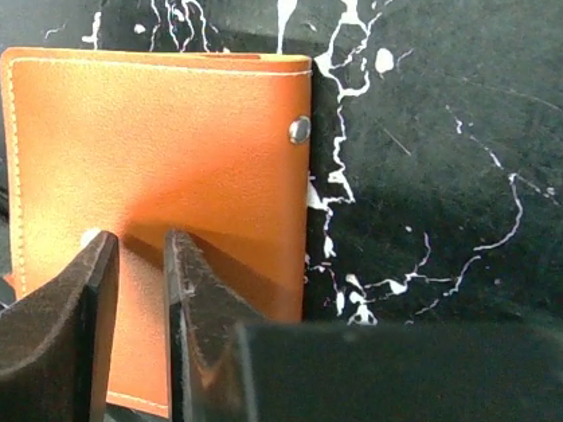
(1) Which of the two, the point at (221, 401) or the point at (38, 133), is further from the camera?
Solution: The point at (38, 133)
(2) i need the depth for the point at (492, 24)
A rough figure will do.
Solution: 12 centimetres
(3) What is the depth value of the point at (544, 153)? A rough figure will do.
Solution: 12 centimetres
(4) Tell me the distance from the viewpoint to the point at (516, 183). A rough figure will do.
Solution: 12 centimetres
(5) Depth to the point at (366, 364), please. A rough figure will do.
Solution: 3 centimetres
